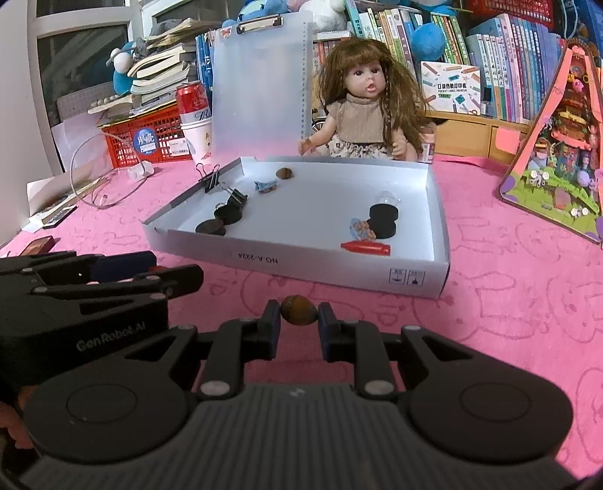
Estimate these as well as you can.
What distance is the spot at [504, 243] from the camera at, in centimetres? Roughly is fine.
24 centimetres

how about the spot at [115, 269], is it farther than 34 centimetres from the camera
no

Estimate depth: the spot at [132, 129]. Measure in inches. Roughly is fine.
25 inches

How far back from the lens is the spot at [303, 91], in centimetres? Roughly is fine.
46 centimetres

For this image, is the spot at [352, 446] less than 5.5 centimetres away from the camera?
yes

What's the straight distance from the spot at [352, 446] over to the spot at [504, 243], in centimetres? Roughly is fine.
30 centimetres

